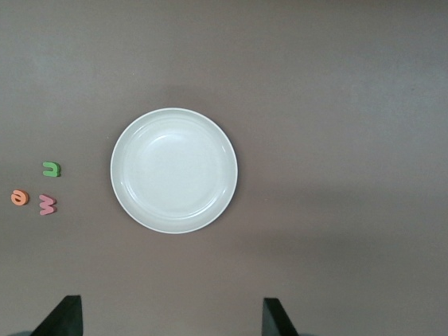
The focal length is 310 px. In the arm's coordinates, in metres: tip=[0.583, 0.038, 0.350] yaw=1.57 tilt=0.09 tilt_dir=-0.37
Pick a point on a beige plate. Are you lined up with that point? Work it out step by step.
Beige plate: pixel (175, 170)
Spot straight below the gripper: (193, 186)
Error right in the picture ≈ -0.029 m
Error up in the picture ≈ 0.027 m
Picture right, in the arm's axes = (cos(yaw), sin(yaw)) = (cos(1.57), sin(1.57)) = (0.001, 1.000)
Picture up, in the arm's axes = (-sin(yaw), cos(yaw)) = (-1.000, 0.001)
Move = error right * picture right + error up * picture up = -0.029 * (0.001, 1.000) + 0.027 * (-1.000, 0.001) = (-0.027, -0.029) m
New position = tip + move = (0.583, 0.038) + (-0.027, -0.029) = (0.556, 0.009) m
Distance to move = sqrt((-0.027)^2 + (-0.029)^2) = 0.040 m
Lined up (within 0.02 m)? 0.040 >= 0.02, so no
